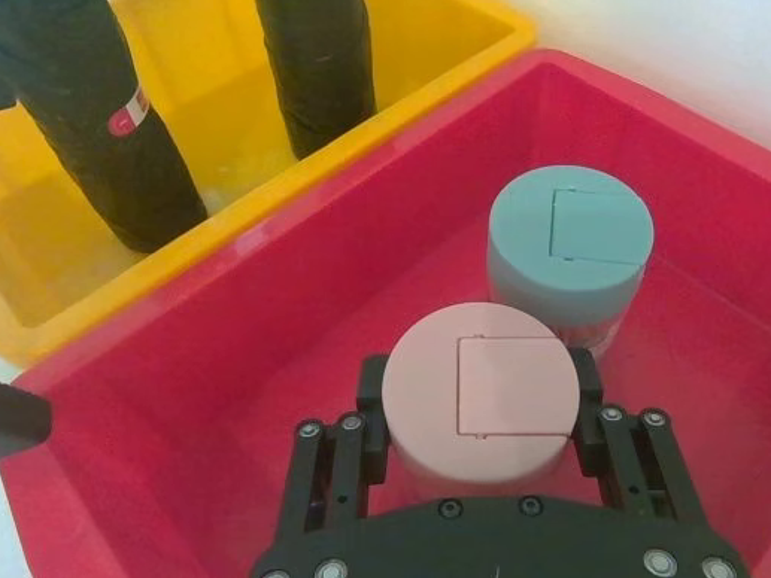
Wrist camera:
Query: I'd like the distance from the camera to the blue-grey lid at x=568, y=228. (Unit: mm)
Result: approximately 162 mm
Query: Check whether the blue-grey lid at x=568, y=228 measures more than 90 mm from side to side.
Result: no
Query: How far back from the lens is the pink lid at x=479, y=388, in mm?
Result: approximately 145 mm
